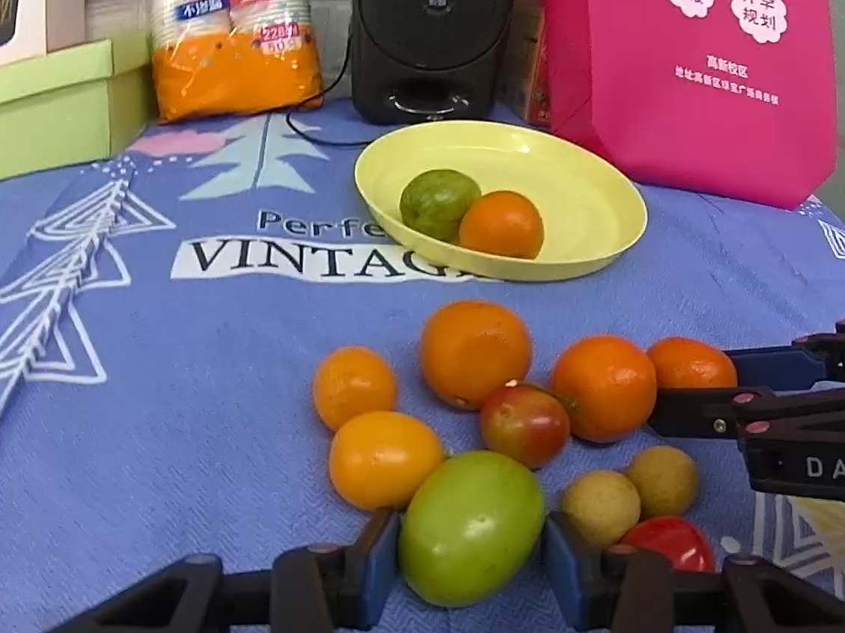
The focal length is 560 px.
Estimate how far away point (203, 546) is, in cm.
15.1
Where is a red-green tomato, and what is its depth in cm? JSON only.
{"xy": [525, 424], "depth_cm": 18.5}
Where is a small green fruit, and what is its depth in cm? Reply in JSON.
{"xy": [438, 203], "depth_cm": 28.2}
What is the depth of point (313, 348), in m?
0.228
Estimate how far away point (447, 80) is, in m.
0.406
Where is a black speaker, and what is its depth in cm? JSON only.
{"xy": [435, 7], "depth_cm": 36.1}
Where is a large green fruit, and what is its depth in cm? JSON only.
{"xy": [472, 527], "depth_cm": 13.3}
